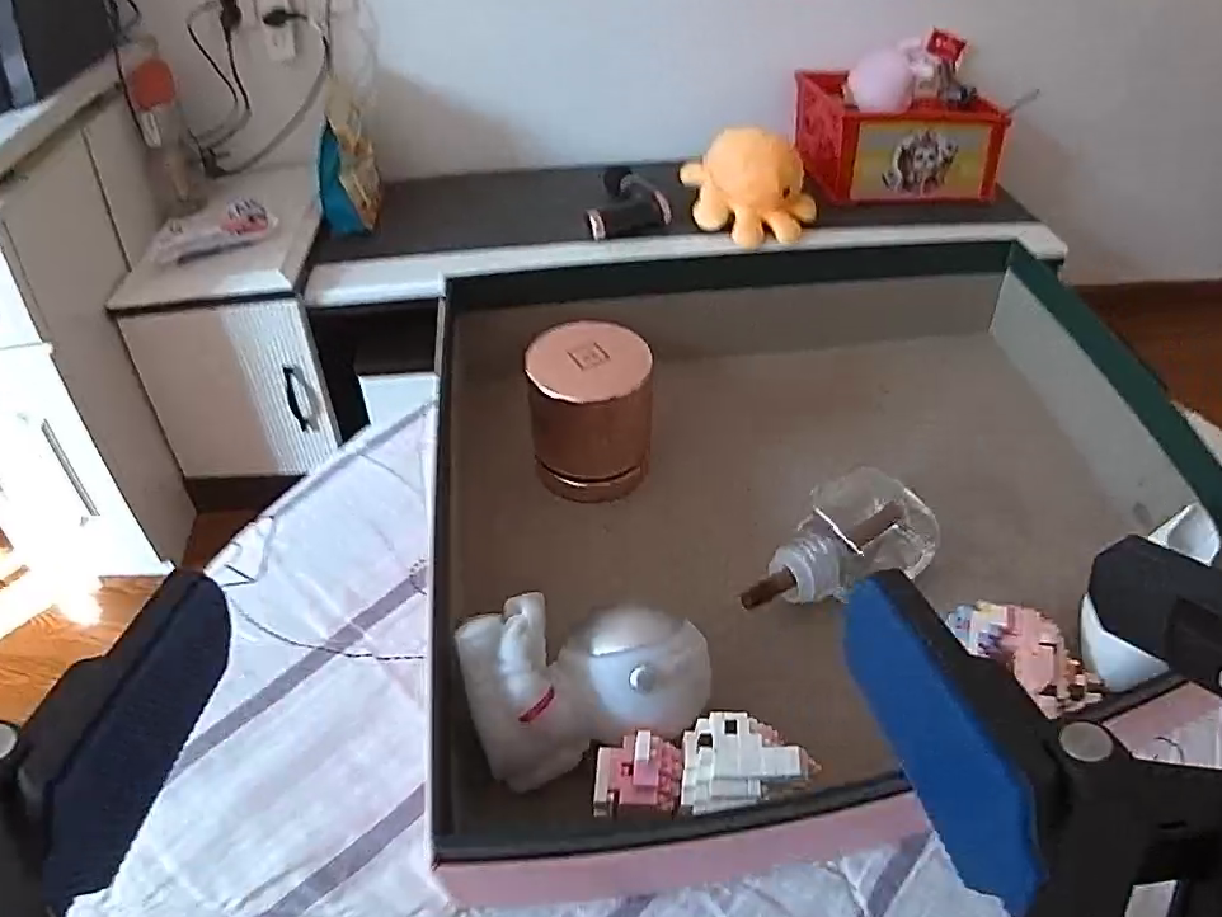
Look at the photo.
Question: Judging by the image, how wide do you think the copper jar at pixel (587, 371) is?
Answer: It measures about 1.7 inches.

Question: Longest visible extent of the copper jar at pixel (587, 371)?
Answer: I'd put the copper jar at pixel (587, 371) at 2.7 inches.

